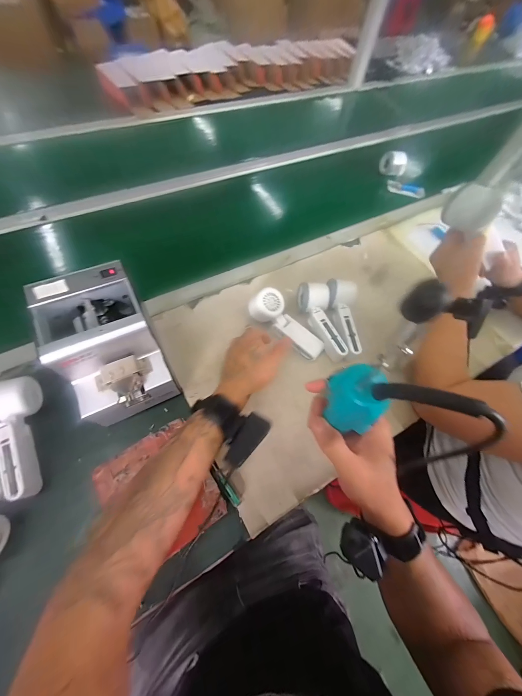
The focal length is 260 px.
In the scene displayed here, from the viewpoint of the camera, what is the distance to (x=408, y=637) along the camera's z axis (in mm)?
318

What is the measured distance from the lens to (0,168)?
89.0cm

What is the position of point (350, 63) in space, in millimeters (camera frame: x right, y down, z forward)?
(349, -1104, 1010)

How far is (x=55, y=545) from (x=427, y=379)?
0.598 meters

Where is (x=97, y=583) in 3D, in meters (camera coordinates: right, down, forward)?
(-0.131, 0.188, 0.208)

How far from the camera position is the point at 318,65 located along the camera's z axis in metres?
1.002

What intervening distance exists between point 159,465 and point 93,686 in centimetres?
14.7

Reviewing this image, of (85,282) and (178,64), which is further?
(178,64)

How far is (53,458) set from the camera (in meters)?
0.379

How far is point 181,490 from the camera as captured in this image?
0.272 metres

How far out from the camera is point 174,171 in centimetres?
139.1

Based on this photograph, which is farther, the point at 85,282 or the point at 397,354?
the point at 397,354

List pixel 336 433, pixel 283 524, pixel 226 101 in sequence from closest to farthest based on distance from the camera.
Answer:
pixel 336 433
pixel 283 524
pixel 226 101

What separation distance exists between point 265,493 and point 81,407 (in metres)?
0.283

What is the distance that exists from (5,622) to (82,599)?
23.5 centimetres

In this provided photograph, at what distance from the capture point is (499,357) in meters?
0.534

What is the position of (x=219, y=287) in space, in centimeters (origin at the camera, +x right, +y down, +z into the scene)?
(-8.4, -12.4, 53.3)

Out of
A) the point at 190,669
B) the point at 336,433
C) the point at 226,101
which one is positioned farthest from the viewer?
the point at 226,101

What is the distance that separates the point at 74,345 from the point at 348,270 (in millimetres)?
528

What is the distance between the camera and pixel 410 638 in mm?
314

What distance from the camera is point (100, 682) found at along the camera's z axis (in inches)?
7.05

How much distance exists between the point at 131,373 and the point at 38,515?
233 millimetres

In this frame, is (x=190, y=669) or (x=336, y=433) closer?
(x=336, y=433)
